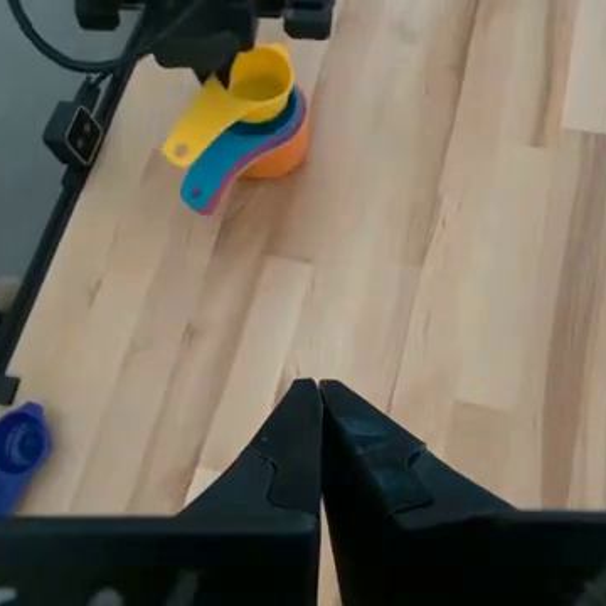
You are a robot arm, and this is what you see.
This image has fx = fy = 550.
- EE-frame delta to the yellow cup at pixel (x=253, y=100): Left: 2.6 cm; up: 5.7 cm; forward: 39.5 cm.
